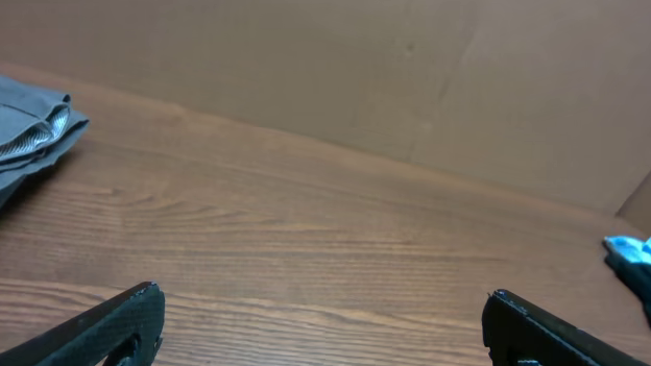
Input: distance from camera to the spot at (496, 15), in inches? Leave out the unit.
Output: 22.3
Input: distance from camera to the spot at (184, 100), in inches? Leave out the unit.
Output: 22.1
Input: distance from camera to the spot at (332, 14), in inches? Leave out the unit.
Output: 20.7
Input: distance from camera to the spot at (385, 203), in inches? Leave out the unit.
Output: 20.6
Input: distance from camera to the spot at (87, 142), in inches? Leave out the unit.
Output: 15.7
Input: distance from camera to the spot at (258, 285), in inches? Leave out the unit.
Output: 12.4
